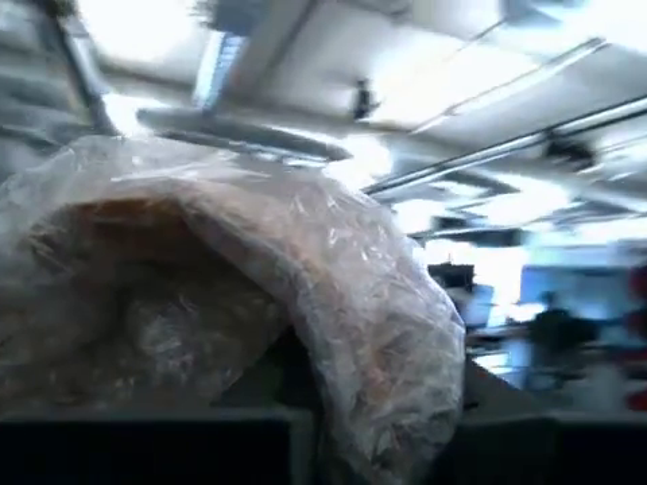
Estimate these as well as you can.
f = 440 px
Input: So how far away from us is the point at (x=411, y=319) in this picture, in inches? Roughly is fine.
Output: It's roughly 3 inches from the lens.
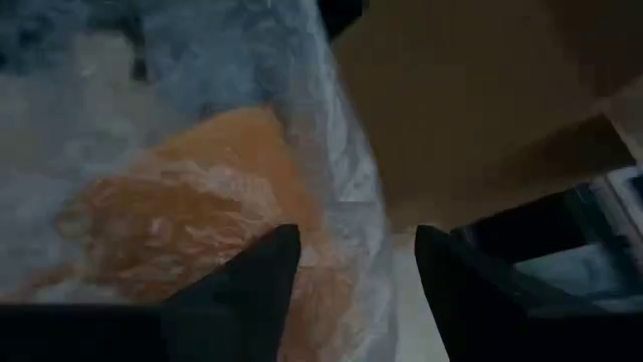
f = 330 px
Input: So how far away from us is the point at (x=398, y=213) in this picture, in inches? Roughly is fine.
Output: It's roughly 15 inches from the lens.
